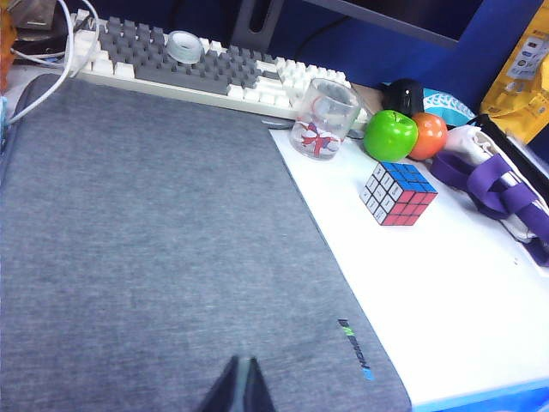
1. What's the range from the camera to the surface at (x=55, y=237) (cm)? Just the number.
27.6
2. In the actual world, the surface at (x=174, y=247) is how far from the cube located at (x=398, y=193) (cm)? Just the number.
27.0
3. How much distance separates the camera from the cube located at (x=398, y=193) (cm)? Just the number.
45.5
